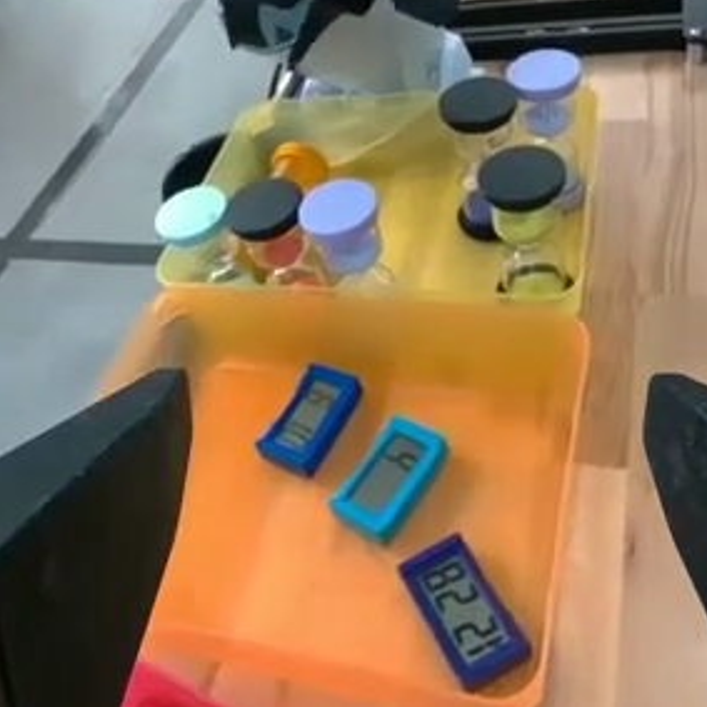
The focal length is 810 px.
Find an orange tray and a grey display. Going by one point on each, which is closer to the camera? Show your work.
Orange tray: pixel (286, 600), depth ~ 40.0 cm
Grey display: pixel (468, 618), depth ~ 36.2 cm
Compare the depths: 36.2 < 40.0
Closer to the camera: grey display
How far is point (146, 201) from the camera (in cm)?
216.0
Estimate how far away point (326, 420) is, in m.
0.451
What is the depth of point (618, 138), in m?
0.583
